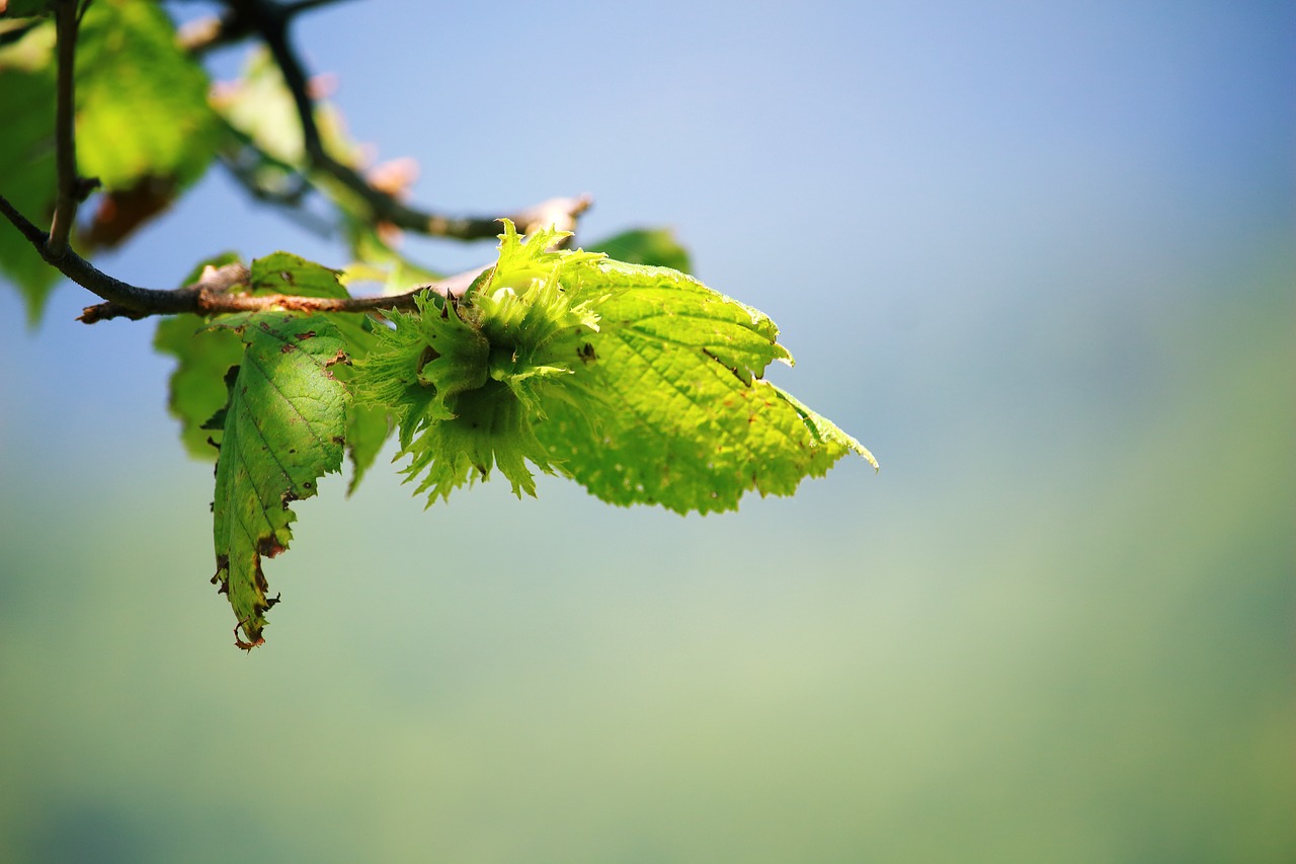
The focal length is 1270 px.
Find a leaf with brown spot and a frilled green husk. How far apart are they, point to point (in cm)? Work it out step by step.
Leaf with brown spot: pixel (272, 451), depth ~ 20.7 cm
Frilled green husk: pixel (480, 370), depth ~ 21.0 cm
Offset across the image ~ 3.6 cm
Depth offset = 21.0 - 20.7 = 0.3 cm
Total distance = sqrt(offset across the image**2 + depth offset**2) = sqrt(3.6**2 + 0.3**2) = 3.6 cm
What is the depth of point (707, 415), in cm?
23.2
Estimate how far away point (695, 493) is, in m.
0.238
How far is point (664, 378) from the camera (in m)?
0.230
